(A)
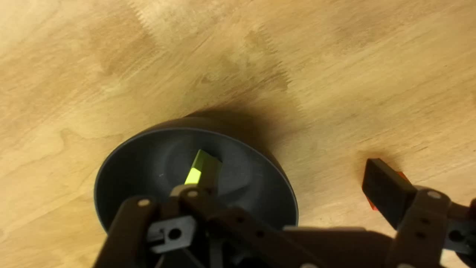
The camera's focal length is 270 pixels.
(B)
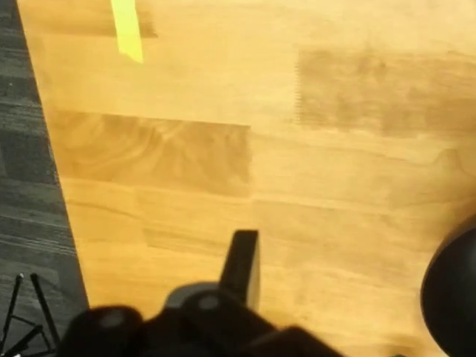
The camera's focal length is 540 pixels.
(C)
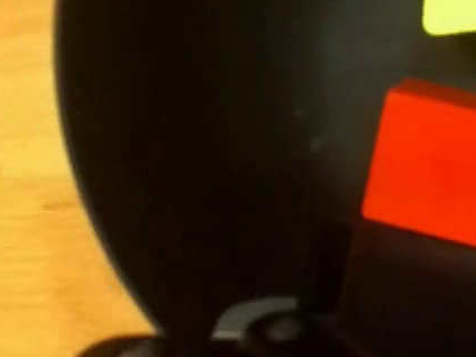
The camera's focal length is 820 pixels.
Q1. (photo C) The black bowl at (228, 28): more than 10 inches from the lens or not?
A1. no

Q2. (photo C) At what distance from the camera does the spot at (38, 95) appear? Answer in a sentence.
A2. The depth is 10.1 inches.

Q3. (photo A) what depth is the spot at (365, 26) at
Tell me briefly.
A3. Looks like 8.4 inches.

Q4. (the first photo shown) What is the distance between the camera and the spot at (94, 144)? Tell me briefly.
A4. Close to 11.0 inches.

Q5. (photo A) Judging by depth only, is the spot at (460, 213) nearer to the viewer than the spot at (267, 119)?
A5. yes

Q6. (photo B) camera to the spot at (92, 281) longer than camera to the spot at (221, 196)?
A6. yes

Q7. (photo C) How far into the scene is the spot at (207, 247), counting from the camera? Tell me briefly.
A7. Roughly 8.0 inches from the viewpoint.

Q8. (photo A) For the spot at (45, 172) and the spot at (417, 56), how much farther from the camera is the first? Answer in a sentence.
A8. Depth difference is 3.1 inches.

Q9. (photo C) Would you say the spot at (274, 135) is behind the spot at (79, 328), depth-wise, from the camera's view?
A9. no

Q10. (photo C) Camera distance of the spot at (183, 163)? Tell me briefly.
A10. 8.0 inches from the camera.

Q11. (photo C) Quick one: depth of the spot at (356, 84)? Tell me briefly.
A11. About 8.5 inches.

